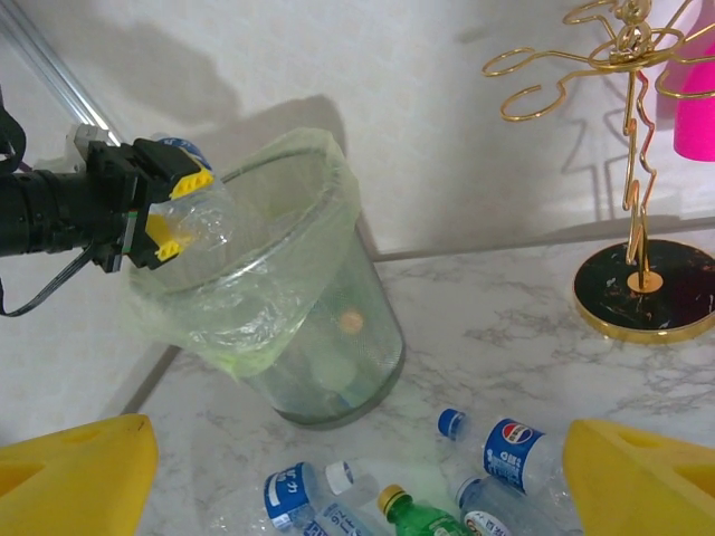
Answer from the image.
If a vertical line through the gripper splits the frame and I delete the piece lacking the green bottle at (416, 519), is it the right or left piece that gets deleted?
Left.

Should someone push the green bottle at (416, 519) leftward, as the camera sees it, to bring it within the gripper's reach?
Yes.

